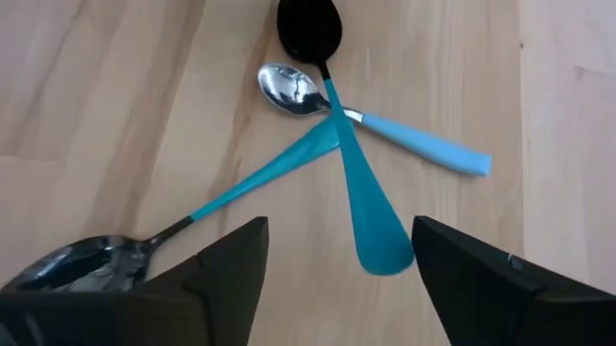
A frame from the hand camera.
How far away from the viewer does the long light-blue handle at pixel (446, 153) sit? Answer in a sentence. The long light-blue handle at pixel (446, 153) has a depth from the camera of 7.9 inches.
